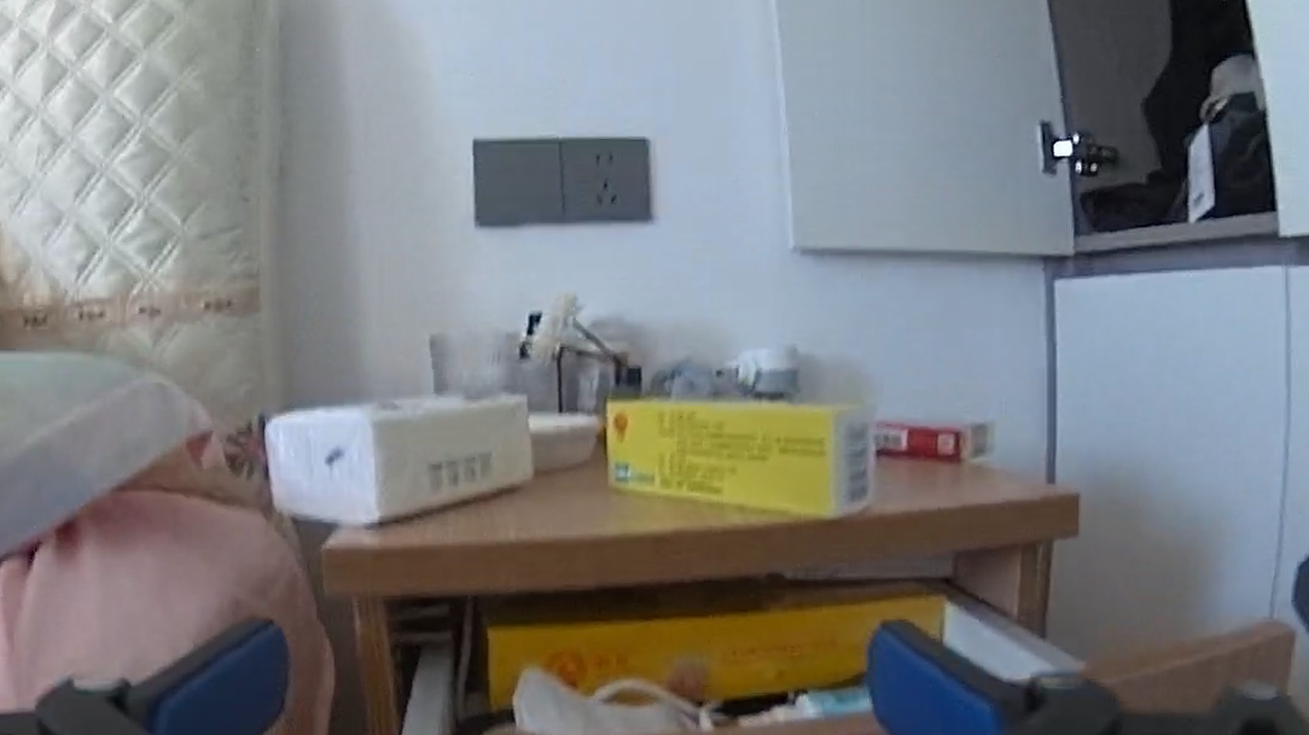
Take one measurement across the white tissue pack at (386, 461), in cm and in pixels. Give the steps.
Physical size ≈ 15.9 cm
Opposite edges: (270, 473), (531, 447)
Size in pixels = √((531 − 270)² + (473 − 447)²) = 262 px
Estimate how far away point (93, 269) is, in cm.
67.0
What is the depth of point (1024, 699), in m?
0.09
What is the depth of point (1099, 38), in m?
0.90
